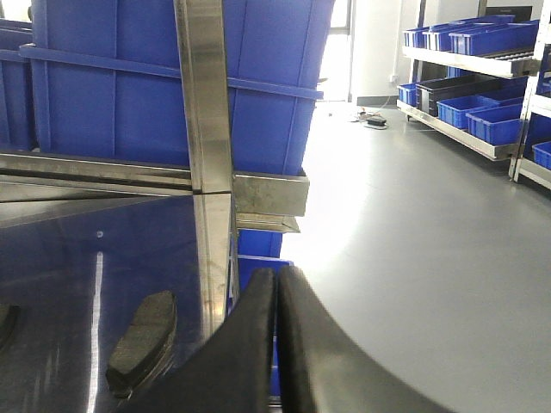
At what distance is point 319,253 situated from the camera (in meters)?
2.212

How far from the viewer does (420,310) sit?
1.782 metres

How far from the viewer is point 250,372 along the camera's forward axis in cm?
6.8

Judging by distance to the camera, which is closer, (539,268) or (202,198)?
(202,198)

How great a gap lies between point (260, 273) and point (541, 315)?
6.591ft

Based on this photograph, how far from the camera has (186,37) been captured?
582 millimetres

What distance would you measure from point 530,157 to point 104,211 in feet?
10.472

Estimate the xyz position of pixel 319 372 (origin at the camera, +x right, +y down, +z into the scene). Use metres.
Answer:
(0.007, 0.029, 0.069)

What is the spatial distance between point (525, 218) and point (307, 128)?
2278 mm

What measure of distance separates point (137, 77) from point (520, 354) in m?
1.591

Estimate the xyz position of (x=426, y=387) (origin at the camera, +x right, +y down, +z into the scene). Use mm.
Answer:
(496, 637, 1408)

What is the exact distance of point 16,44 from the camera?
78.1 cm

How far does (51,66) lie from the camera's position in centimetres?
66.0

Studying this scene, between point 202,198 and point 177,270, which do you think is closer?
point 177,270

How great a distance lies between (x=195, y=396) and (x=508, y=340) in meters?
1.856

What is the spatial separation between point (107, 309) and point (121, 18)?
45.2cm

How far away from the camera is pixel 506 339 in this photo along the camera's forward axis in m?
1.614

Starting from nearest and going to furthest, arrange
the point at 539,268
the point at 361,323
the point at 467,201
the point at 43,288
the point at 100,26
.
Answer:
the point at 43,288, the point at 100,26, the point at 361,323, the point at 539,268, the point at 467,201

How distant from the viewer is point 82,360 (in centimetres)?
34.1

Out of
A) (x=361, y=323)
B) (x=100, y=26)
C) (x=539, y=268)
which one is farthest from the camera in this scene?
(x=539, y=268)

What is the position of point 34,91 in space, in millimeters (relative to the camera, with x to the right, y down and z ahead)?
(-381, -162, 679)

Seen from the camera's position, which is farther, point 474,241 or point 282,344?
point 474,241

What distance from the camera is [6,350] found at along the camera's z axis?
13.80 inches
